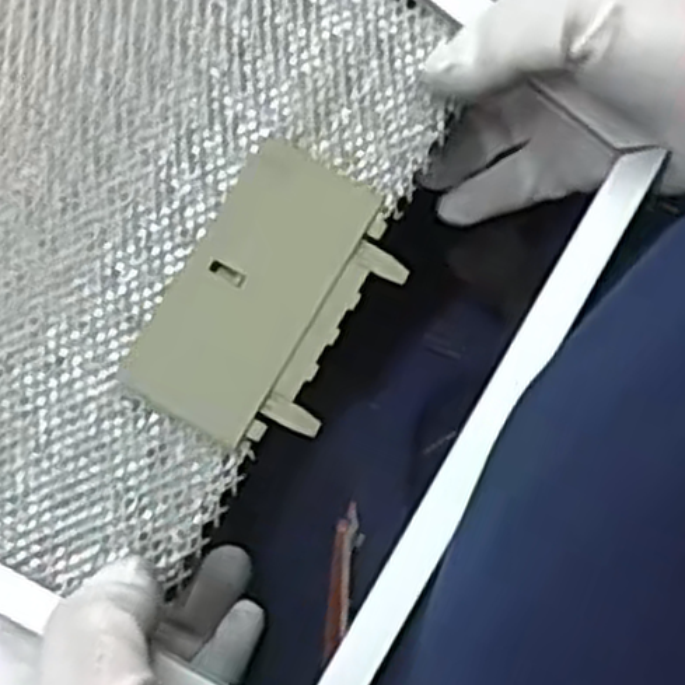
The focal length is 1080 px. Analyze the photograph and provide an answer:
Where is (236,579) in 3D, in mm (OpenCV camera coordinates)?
(-32, 71, 326)

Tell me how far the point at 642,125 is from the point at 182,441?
160mm

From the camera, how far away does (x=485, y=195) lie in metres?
0.36

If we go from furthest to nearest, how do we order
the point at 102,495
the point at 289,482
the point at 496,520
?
the point at 289,482, the point at 102,495, the point at 496,520

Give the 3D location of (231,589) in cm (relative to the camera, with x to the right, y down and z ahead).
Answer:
(-3.3, 7.4, 32.4)

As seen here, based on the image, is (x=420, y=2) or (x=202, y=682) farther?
(x=420, y=2)

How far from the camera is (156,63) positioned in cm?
33.0

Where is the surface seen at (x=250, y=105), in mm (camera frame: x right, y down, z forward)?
(-28, -72, 329)

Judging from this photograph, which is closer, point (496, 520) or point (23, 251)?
point (496, 520)

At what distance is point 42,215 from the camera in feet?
1.06

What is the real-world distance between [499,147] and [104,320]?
0.470ft

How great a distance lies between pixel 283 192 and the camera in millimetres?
317

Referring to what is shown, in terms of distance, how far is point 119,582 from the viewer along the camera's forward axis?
0.28 meters

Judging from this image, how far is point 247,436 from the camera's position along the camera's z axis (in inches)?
12.16

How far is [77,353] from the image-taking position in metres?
0.32

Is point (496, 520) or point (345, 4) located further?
point (345, 4)

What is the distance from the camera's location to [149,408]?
12.36 inches

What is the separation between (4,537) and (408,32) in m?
0.19

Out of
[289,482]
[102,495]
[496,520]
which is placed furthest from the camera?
[289,482]

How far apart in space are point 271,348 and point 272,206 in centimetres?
4.2

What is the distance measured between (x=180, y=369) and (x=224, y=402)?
16 millimetres

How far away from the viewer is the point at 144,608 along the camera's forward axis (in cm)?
27.7

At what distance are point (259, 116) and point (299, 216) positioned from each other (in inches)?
1.40
